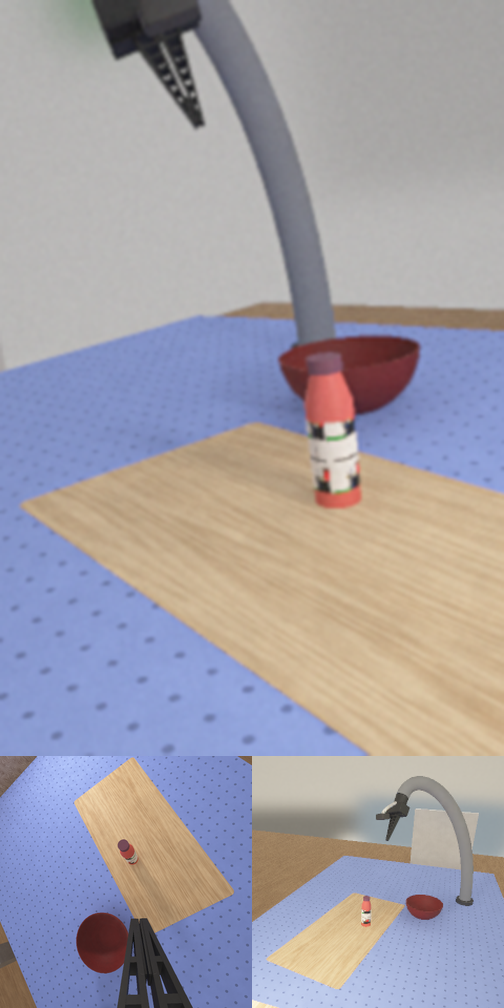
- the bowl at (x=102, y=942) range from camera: 445mm
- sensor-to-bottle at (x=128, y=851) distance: 342mm
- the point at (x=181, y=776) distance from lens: 445mm
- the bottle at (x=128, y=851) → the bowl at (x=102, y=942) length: 330mm
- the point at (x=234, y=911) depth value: 366mm
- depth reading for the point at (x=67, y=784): 567mm
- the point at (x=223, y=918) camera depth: 371mm
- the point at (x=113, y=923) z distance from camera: 442mm
